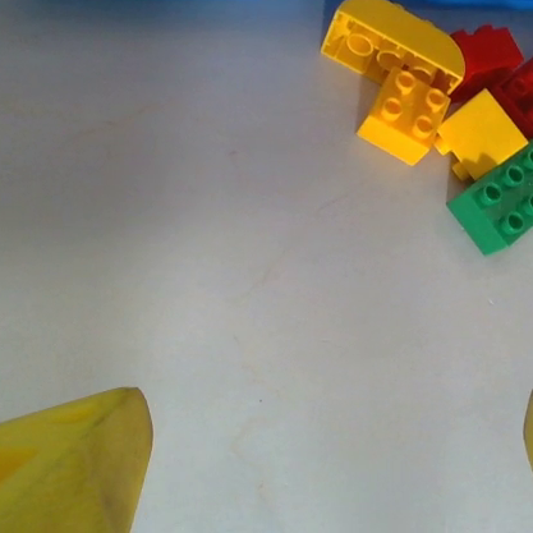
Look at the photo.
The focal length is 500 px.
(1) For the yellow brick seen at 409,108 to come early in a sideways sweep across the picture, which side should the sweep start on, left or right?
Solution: right
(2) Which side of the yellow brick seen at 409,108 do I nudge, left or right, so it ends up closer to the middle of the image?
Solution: right
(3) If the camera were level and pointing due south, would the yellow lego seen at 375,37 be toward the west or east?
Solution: west
